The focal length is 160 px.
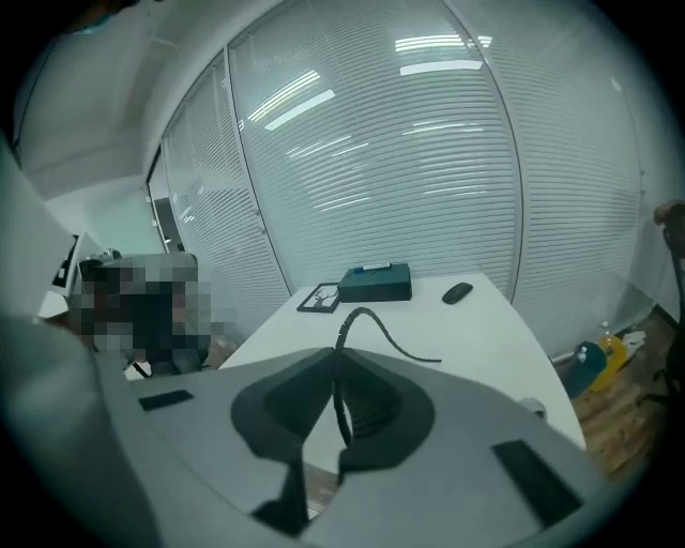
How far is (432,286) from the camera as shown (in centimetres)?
49.8

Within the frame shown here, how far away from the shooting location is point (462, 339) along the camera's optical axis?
0.912 feet

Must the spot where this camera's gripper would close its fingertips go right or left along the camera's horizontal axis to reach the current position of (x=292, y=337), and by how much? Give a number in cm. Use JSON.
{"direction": "left", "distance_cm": 13.4}

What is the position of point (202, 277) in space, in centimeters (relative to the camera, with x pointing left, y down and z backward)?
(121.6, 6.7, -115.7)

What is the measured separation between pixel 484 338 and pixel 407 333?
171 mm

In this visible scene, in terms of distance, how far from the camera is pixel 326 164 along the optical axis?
529 mm

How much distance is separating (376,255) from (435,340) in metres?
0.379

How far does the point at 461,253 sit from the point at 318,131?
68.4 centimetres

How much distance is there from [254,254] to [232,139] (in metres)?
0.622

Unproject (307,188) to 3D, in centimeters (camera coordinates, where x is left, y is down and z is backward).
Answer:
(13.4, -32.1, -59.1)

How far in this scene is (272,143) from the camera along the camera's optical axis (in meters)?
0.552

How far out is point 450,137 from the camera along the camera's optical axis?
0.363 meters

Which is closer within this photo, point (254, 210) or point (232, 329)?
point (254, 210)

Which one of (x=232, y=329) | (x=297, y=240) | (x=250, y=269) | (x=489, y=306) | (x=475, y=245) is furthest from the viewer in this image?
(x=232, y=329)

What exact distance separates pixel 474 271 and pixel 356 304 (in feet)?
1.497

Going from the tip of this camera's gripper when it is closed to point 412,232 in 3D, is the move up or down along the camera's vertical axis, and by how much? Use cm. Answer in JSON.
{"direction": "up", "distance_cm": 18.5}

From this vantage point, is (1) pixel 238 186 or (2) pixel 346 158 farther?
(1) pixel 238 186

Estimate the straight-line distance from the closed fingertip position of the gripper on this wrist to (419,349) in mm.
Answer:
277

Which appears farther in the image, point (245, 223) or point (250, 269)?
point (250, 269)

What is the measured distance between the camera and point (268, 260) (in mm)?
800

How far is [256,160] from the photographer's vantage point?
0.602 metres

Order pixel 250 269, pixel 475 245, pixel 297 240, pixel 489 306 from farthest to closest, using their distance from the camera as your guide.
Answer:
1. pixel 250 269
2. pixel 297 240
3. pixel 475 245
4. pixel 489 306

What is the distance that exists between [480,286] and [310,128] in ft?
2.639

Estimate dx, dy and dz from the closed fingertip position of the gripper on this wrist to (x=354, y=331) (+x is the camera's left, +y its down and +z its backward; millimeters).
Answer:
(-41, 107, -300)

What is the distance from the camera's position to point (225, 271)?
986 millimetres

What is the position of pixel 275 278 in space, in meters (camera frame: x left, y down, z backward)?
(0.356, 0.047, -0.833)

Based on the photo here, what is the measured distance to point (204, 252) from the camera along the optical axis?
1004mm
